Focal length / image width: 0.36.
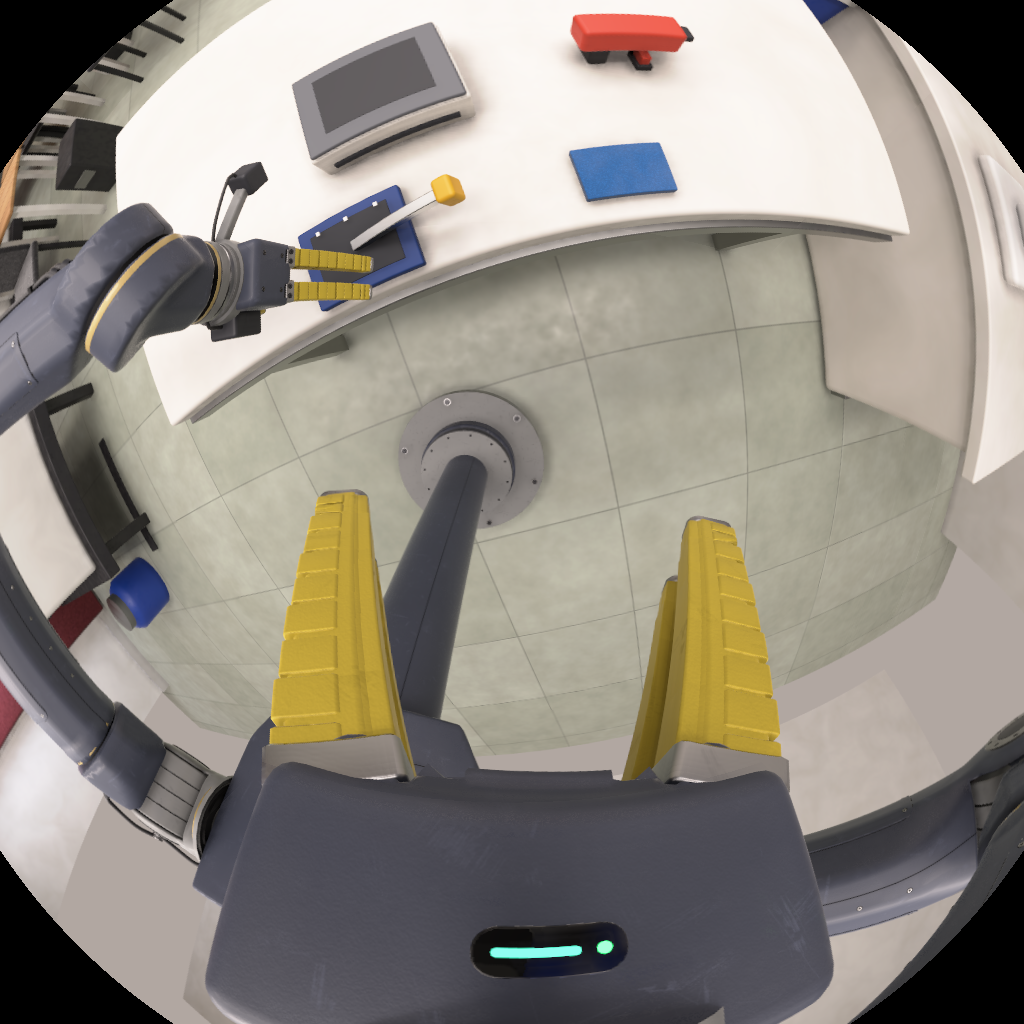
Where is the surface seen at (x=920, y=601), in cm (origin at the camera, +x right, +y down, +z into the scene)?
(373.1, 81.7, 180.0)

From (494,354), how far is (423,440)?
0.39 m

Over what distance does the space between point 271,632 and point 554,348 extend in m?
2.27

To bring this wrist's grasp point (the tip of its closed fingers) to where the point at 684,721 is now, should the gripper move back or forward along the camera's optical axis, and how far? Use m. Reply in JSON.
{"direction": "back", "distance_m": 0.088}

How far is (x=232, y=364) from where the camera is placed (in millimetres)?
457

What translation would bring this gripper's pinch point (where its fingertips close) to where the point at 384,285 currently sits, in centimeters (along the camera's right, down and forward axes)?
(-17.8, -32.1, 26.9)

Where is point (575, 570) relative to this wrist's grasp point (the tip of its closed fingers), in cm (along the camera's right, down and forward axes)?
(27.3, 24.2, 145.1)

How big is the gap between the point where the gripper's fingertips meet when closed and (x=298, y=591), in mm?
89

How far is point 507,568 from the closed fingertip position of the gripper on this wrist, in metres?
1.47

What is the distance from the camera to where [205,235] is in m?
0.34

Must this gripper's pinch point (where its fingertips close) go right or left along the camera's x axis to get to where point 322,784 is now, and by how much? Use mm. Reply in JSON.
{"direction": "left", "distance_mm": 34}

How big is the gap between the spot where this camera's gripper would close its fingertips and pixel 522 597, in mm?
1581

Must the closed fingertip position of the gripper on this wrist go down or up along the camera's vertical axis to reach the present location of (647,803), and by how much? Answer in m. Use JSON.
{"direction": "down", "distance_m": 0.029}

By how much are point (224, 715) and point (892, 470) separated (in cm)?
609.6

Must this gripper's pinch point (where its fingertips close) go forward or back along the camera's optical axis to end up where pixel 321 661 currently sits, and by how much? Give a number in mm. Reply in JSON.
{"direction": "back", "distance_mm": 83}

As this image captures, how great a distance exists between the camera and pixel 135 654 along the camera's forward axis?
239.5cm

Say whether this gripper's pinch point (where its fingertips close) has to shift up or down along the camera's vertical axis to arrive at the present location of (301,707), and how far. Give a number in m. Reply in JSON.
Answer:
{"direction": "down", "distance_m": 0.021}

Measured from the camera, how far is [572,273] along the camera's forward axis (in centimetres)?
103.2

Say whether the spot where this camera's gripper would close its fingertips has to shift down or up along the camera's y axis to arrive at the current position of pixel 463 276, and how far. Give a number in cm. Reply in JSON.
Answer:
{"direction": "up", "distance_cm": 35.9}

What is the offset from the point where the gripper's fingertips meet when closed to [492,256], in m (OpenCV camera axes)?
(-0.033, -0.372, 0.286)
